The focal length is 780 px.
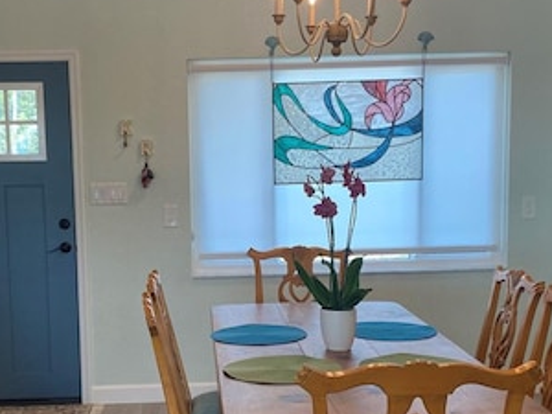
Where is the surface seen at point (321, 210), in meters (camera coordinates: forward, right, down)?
(2.53, 0.14, 0.01)

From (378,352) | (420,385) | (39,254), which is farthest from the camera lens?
(39,254)

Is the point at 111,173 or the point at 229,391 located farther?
the point at 111,173

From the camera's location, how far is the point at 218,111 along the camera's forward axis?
4465 millimetres

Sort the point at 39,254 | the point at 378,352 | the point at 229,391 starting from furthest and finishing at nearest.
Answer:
the point at 39,254 > the point at 378,352 > the point at 229,391

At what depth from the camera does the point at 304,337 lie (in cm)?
278

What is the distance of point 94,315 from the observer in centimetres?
437

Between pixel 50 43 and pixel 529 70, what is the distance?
2.68 meters

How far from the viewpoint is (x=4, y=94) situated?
14.1ft

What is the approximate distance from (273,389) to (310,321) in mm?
982

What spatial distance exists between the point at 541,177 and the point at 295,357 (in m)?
2.67

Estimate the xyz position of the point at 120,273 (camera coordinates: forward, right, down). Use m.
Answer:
(4.38, -0.89, 0.38)

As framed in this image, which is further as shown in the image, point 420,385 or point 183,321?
point 183,321

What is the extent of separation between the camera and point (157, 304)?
2.57m

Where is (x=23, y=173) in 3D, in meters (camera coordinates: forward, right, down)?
(4.30, -1.42, -0.18)

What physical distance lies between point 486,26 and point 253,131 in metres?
1.43

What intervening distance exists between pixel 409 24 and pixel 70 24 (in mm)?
1876

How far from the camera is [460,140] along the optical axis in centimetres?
456

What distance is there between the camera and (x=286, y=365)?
2.35 meters

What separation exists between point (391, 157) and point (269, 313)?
162cm

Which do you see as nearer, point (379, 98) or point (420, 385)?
point (420, 385)

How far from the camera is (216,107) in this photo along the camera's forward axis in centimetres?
447

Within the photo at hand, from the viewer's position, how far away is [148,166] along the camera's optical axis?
4362 mm
